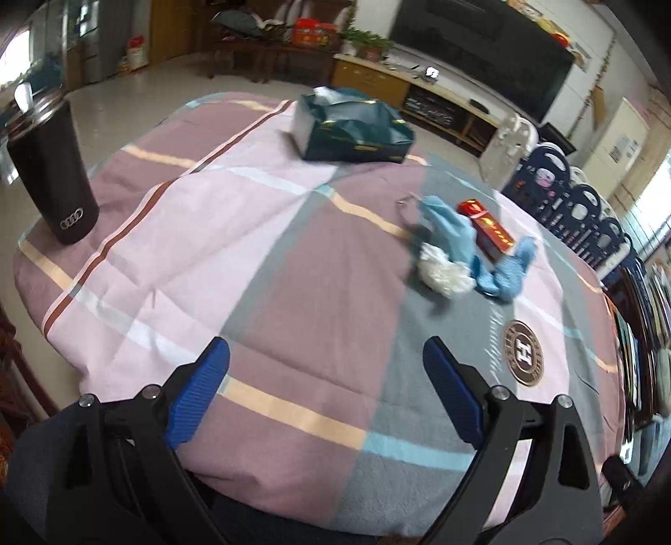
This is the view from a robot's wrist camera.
more remote of the checked tablecloth seen at <294, 260> and the dark green tissue box seen at <352, 132>: dark green tissue box
camera depth of the red box seen at <487, 224> (centimetres): 29.6
measured depth of the white crumpled tissue seen at <443, 273> (centimetres): 21.4
more distant: the point at <447, 371> or the point at <427, 118>: point at <427, 118>
the red box seen at <487, 224>–the dark green tissue box seen at <352, 132> distance (centimetres): 21.6
the checked tablecloth seen at <294, 260>–the point at <437, 84> distance (centimetres): 256.2
the point at <175, 175> z distance from camera (centimetres): 25.4
the point at <180, 99> camera range (centimetres): 152.1
